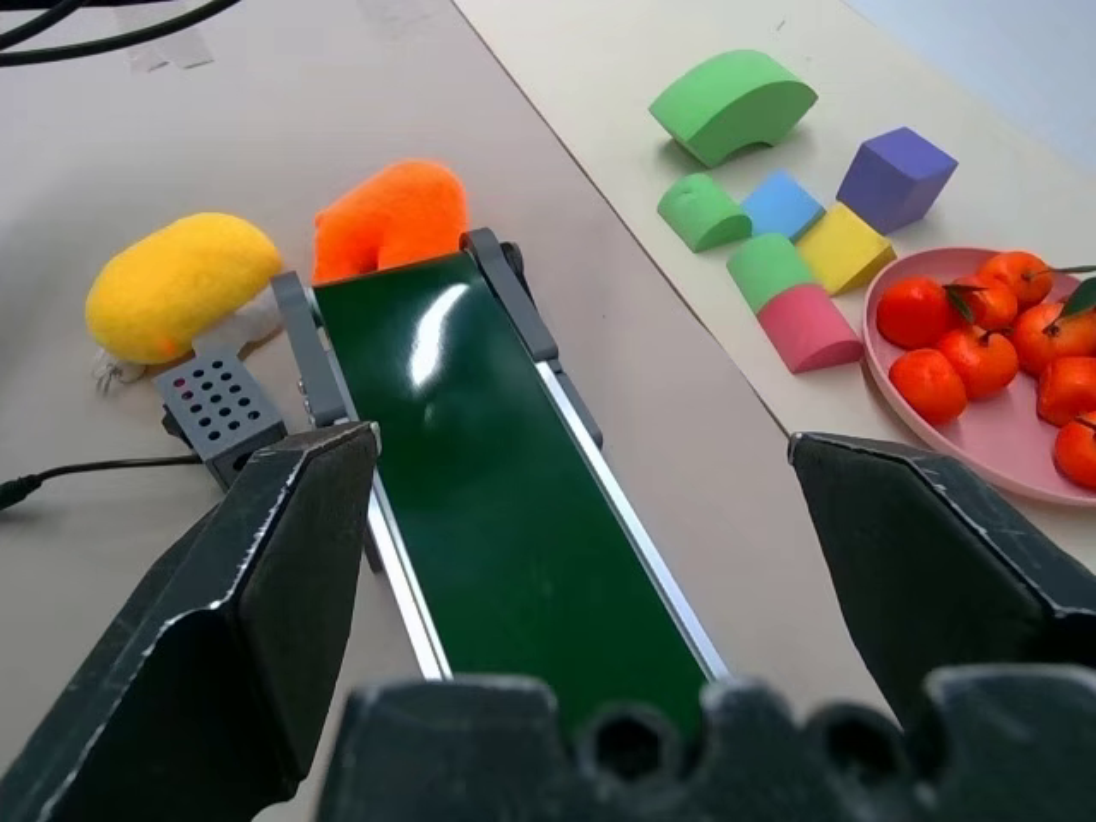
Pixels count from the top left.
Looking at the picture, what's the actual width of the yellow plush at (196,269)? Roughly 59mm
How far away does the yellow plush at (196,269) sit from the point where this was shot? Roughly 345mm
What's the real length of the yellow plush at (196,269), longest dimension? Roughly 98mm
